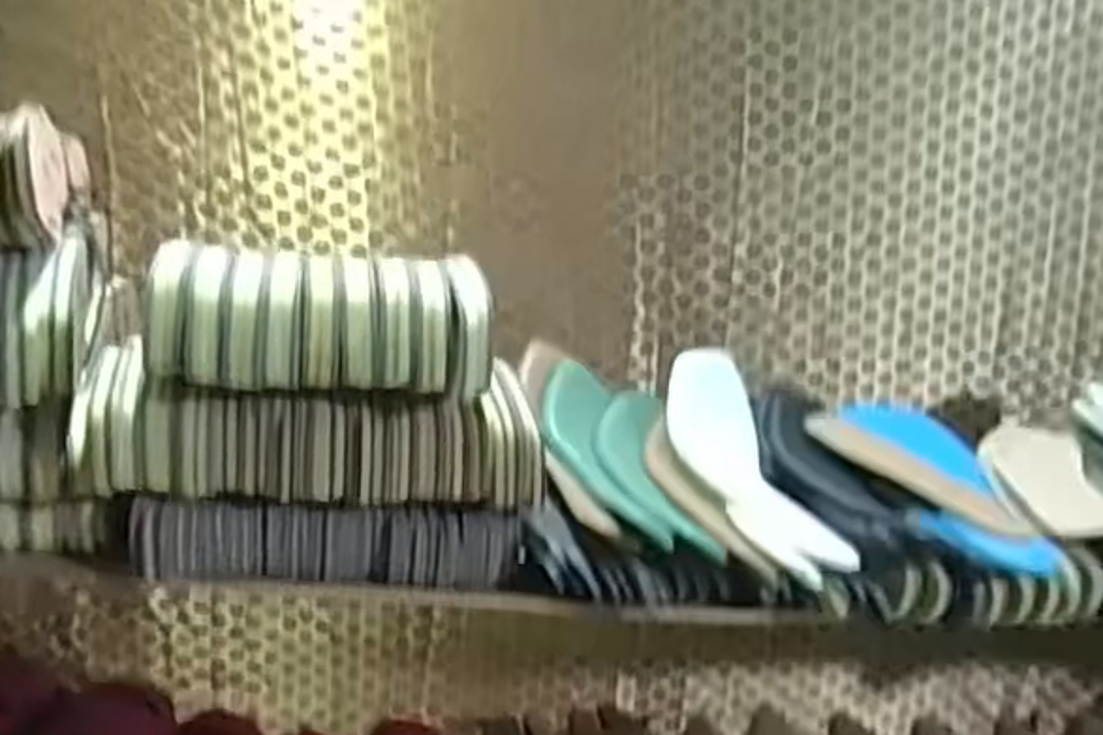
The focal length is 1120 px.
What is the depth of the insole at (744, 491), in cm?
84.4
